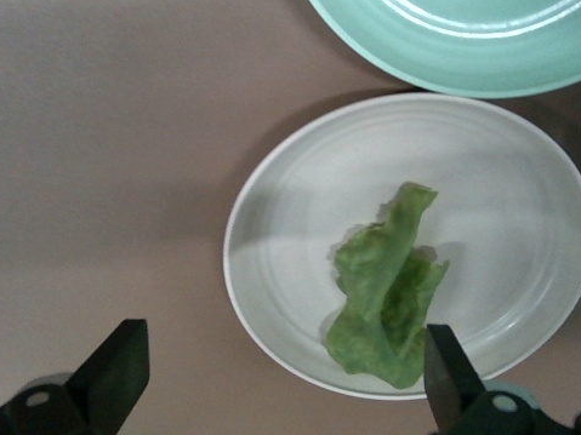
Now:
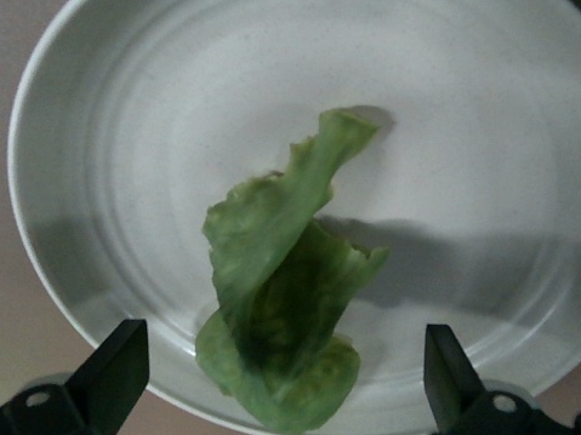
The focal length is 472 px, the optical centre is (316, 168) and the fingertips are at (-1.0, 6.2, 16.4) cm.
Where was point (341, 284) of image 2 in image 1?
[428, 283]
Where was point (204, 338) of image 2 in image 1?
[334, 335]
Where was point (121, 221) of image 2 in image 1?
[273, 267]
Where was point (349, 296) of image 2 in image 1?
[433, 289]
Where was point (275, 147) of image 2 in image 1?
[374, 209]
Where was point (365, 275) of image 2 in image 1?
[440, 276]
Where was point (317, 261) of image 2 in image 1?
[407, 273]
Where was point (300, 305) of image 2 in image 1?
[401, 301]
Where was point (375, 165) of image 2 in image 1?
[435, 212]
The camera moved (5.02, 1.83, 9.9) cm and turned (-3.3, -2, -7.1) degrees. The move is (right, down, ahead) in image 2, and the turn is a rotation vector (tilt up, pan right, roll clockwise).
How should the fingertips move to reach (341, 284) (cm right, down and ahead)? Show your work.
In image 1: (428, 283)
Lens distortion: small
Corrected for the turn = (428, 283) rotated by (3.3, 2, 7.1) degrees = (431, 269)
Parallax in x = 431 - 341 = 90 px
Pixels from centre = 431 - 316 = 115 px
Depth = (focal length * move right - pixels from centre * move ahead) / parallax = (472 * 5.02 - 115 * 9.9) / 90 = (2369.44 - 1138.5) / 90 = 1230.94 / 90 = 13.7 cm
Right of the camera = (x - centre x) * depth / focal length = (341 - 316) * 13.7 / 472 = 0.7 cm
Down from the camera = (y - centre y) * depth / focal length = (284 - 168) * 13.7 / 472 = 3.4 cm
Offset = (right, down, depth) - fingertips = (0.7, 3.4, 13.7) - (-1.0, 6.2, 16.4) = (1.7, -2.8, -2.7) cm
If I closed now, would that point be between the fingertips? no
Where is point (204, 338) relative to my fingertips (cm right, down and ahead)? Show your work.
In image 1: (334, 335)
Lens distortion: small
Corrected for the turn = (334, 335) rotated by (3.3, 2, 7.1) degrees = (331, 307)
Parallax in x = 331 - 204 = 127 px
Pixels from centre = 331 - 316 = 15 px
Depth = (focal length * move right - pixels from centre * move ahead) / parallax = (472 * 5.02 - 15 * 9.9) / 127 = (2369.44 - 148.5) / 127 = 2220.94 / 127 = 17.5 cm
Right of the camera = (x - centre x) * depth / focal length = (204 - 316) * 17.5 / 472 = -4.2 cm
Down from the camera = (y - centre y) * depth / focal length = (338 - 168) * 17.5 / 472 = 6.3 cm
Offset = (right, down, depth) - fingertips = (-4.2, 6.3, 17.5) - (-1.0, 6.2, 16.4) = (-3.2, 0.1, 1.1) cm
If I closed now, would that point be between the fingertips? maybe
